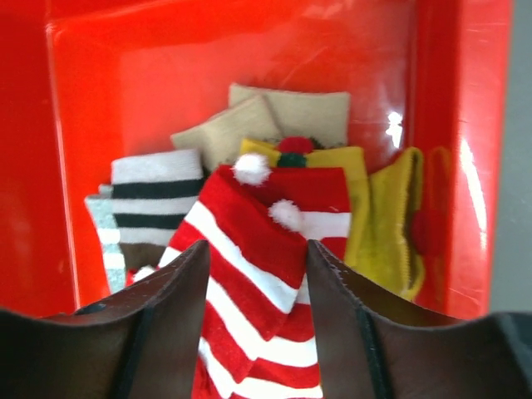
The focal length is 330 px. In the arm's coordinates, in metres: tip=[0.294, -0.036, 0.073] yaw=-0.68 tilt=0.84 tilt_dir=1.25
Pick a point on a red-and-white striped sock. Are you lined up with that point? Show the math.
Red-and-white striped sock: at (249, 240)
Where the gripper would land if lowered vertically: (264, 242)
Error right in the image ≈ -0.008 m
Error up in the image ≈ 0.000 m
Image right, in the arm's axes = (cos(yaw), sin(yaw)) = (cos(-0.68), sin(-0.68)) = (0.778, -0.629)
Image up, in the arm's axes = (-sin(yaw), cos(yaw)) = (0.629, 0.778)
Move = error right × image right + error up × image up = -0.008 × (0.778, -0.629) + 0.000 × (0.629, 0.778) = (-0.006, 0.005) m
Target = tip + move = (0.294, -0.036) + (-0.006, 0.005) = (0.288, -0.031) m
Distance to move = √((-0.006)² + 0.005²) = 0.008 m
Lined up (within 0.02 m)? 0.008 < 0.02, so yes
